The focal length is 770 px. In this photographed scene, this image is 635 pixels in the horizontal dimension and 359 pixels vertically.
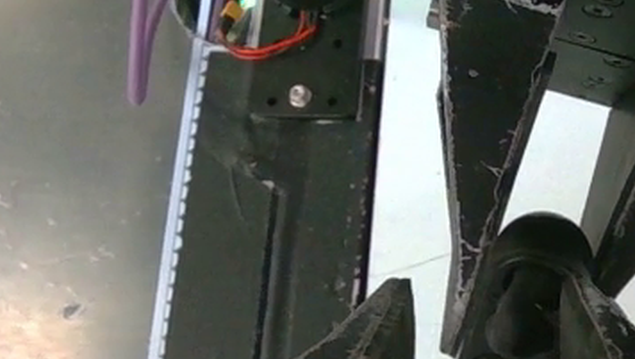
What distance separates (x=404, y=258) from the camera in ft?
1.544

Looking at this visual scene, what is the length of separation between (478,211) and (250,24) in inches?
15.50

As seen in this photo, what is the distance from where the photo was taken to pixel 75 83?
573 mm

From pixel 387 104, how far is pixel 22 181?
0.251 metres

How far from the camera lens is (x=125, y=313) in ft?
1.688

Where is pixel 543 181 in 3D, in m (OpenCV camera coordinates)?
(0.138, 0.001, 0.454)

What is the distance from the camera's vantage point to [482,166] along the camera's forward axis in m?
0.165

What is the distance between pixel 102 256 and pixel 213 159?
0.093m

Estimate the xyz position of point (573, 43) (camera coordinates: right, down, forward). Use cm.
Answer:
(5.8, -3.1, 16.9)

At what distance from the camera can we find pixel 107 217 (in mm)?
537

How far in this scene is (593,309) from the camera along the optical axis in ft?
0.371

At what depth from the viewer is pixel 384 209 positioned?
482 mm

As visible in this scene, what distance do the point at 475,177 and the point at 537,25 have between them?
0.048 m

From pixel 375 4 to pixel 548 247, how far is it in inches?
15.06

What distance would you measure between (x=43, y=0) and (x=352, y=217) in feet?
0.923

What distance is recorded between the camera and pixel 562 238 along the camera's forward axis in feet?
0.539

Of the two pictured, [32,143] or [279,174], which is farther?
[32,143]

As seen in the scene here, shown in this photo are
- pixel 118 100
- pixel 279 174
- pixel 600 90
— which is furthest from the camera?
pixel 118 100

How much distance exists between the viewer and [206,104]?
0.536 m

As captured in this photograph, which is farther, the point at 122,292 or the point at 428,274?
the point at 122,292

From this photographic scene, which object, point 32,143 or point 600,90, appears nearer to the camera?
point 600,90

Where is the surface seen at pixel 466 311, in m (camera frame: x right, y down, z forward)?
(0.036, 0.032, 0.183)

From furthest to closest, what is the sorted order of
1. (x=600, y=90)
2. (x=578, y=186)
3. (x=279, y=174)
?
(x=279, y=174) > (x=578, y=186) > (x=600, y=90)
